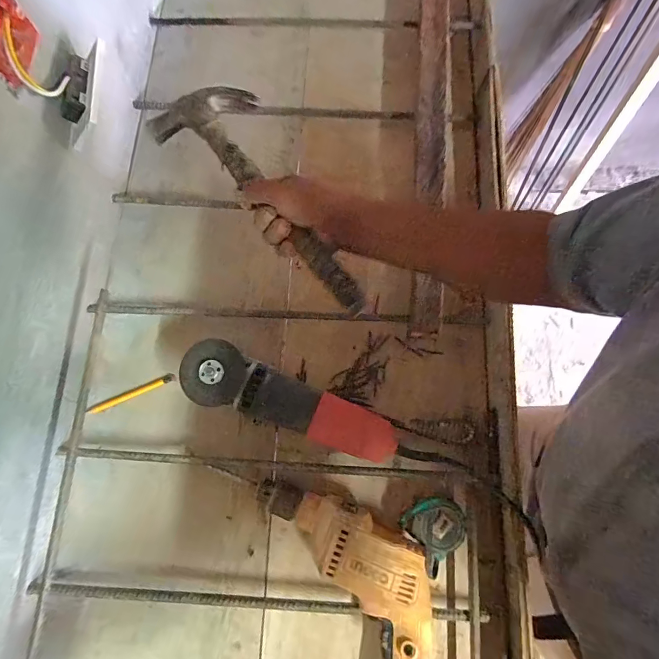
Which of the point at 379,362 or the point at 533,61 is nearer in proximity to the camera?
the point at 379,362

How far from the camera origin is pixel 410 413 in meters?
0.572

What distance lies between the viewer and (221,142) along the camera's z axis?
46.2cm

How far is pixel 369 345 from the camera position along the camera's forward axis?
593 millimetres

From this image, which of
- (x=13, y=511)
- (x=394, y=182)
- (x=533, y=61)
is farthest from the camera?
(x=533, y=61)

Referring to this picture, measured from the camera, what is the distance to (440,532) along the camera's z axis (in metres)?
0.503

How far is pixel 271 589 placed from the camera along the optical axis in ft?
1.680

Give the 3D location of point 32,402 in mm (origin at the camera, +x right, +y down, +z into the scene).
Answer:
(-350, 86, 471)

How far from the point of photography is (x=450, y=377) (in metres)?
0.586

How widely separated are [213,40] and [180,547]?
2.702 ft

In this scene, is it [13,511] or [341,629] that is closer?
[13,511]

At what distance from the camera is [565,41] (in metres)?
1.090

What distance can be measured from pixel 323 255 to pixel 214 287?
23.7 cm

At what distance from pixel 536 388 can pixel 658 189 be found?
1.198 m

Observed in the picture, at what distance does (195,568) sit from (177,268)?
41.6 centimetres

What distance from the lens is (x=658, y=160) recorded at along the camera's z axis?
5.518ft

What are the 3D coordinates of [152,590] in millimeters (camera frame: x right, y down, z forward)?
(-217, 319, 489)

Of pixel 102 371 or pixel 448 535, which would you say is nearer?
pixel 448 535

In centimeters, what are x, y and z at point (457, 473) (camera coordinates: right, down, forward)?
(16.6, 18.7, 51.8)

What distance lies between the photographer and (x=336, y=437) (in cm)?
50.8

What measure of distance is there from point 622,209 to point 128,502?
638mm

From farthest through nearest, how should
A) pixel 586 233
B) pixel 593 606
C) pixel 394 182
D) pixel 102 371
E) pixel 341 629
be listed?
1. pixel 394 182
2. pixel 102 371
3. pixel 341 629
4. pixel 586 233
5. pixel 593 606

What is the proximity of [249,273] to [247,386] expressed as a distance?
0.612 feet
